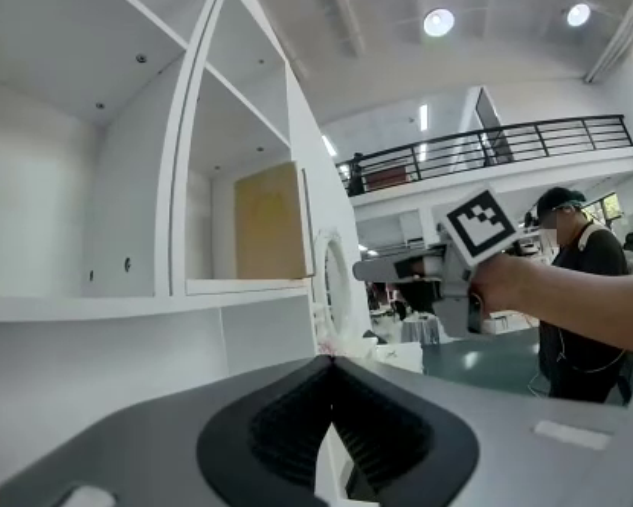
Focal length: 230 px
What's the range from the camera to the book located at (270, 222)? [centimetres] 41.8 cm
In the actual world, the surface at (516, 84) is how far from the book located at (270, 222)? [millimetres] 5976 mm
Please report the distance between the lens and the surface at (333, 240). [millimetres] 1388 mm
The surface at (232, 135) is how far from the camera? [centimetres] 40.6 cm
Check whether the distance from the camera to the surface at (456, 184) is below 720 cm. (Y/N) Y
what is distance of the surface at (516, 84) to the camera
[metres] 3.091 m
